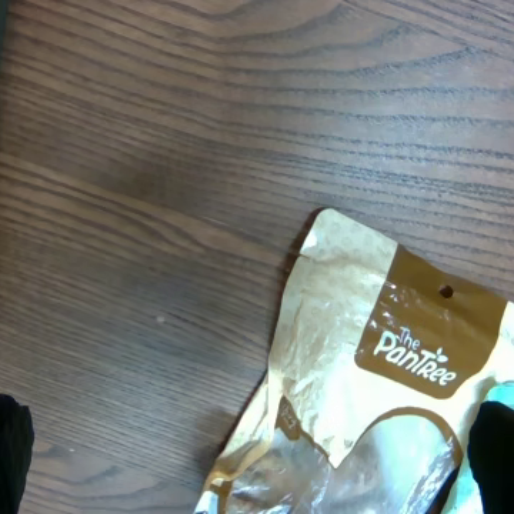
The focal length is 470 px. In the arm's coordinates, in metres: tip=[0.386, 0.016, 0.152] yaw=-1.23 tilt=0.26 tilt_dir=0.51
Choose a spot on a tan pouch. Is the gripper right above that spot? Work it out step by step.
Tan pouch: pixel (400, 340)
Where the gripper would land: (255, 263)
Error right in the image ≈ 0.073 m
Error up in the image ≈ -0.031 m
Image right, in the arm's axes = (cos(yaw), sin(yaw)) = (cos(-1.23), sin(-1.23)) = (0.334, -0.942)
Image up, in the arm's axes = (-sin(yaw), cos(yaw)) = (0.942, 0.334)
Move = error right × image right + error up × image up = 0.073 × (0.334, -0.942) + (-0.031) × (0.942, 0.334) = (-0.005, -0.079) m
Goal = tip + move = (0.386, 0.016) + (-0.005, -0.079) = (0.381, -0.063) m
Length of the move = √((-0.005)² + (-0.079)²) = 0.079 m
Lined up (within 0.02 m)? 0.079 ≥ 0.02, so no
